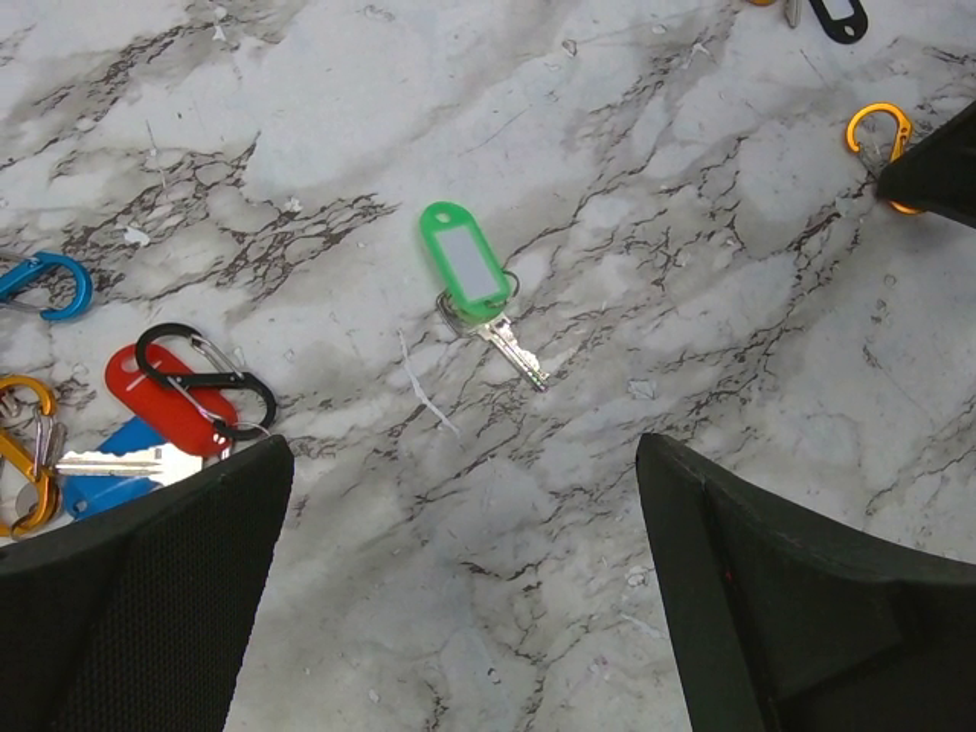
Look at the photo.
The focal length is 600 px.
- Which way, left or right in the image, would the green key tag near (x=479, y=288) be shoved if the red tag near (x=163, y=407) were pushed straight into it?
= right
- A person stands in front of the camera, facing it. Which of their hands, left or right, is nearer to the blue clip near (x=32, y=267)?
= right
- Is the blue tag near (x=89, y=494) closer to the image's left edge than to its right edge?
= yes
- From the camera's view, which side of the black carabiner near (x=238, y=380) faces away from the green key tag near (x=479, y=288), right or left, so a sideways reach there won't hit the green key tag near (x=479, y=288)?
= left
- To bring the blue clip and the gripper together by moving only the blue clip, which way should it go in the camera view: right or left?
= right
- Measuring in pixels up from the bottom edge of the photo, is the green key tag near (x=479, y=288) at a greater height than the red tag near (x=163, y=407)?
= yes
